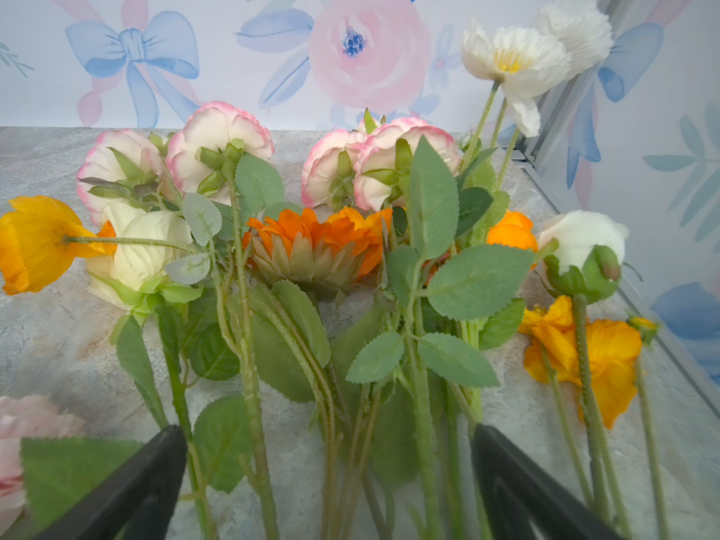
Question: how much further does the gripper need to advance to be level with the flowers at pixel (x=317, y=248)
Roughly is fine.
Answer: 9 cm in the pointing direction.

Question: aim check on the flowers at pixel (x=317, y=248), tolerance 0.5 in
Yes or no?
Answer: no

